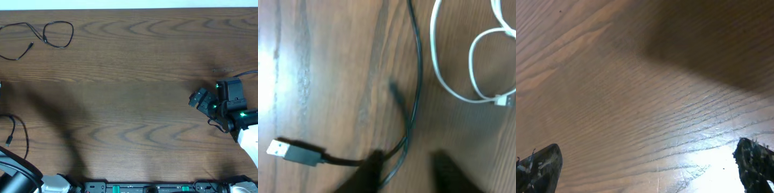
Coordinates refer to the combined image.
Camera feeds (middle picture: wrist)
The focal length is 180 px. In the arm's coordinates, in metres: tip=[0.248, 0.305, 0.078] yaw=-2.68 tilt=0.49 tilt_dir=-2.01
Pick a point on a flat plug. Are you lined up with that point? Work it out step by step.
Flat plug: pixel (289, 151)
Spot straight below the gripper: (373, 117)
Error right in the image ≈ -0.074 m
Error up in the image ≈ -0.023 m
Image right, in the arm's axes = (cos(yaw), sin(yaw)) = (cos(-2.68), sin(-2.68)) = (-0.895, -0.445)
Image up, in the arm's axes = (-sin(yaw), cos(yaw)) = (0.445, -0.895)
Move = error right × image right + error up × image up = -0.074 × (-0.895, -0.445) + (-0.023) × (0.445, -0.895) = (0.056, 0.054) m
Target = tip + move = (0.248, 0.305) + (0.056, 0.054) = (0.304, 0.359) m
Distance to move = √(0.056² + 0.054²) = 0.078 m
Lined up (within 0.02 m)? 0.078 ≥ 0.02, so no
